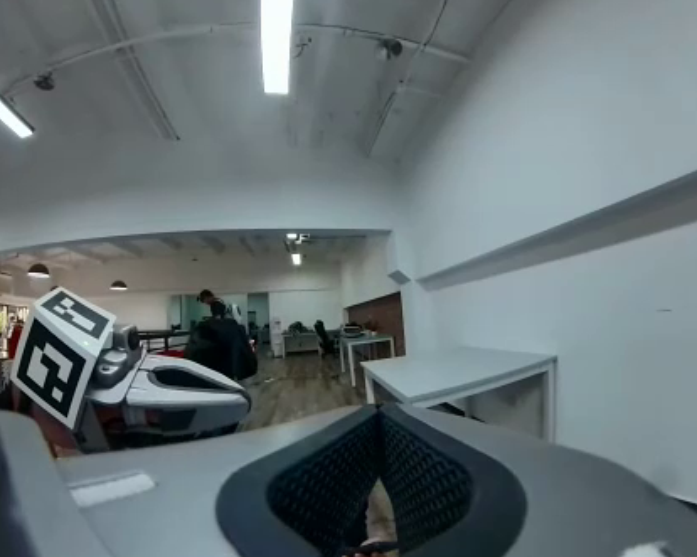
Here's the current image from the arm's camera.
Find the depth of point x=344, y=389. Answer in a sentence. Point x=344, y=389 lies at roughly 3787 millimetres from the camera.
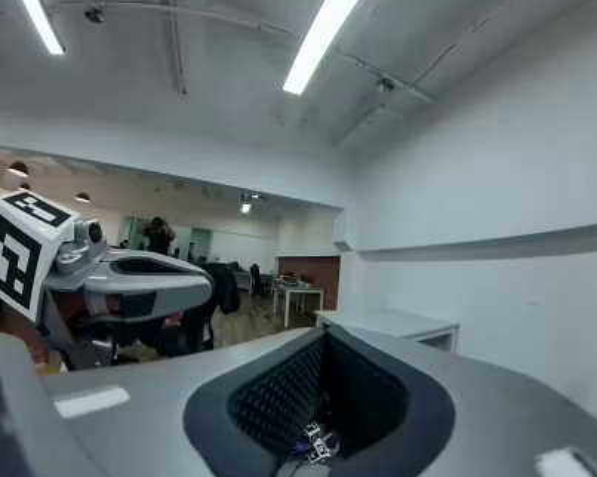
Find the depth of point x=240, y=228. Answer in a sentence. Point x=240, y=228 lies at roughly 5732 millimetres from the camera.
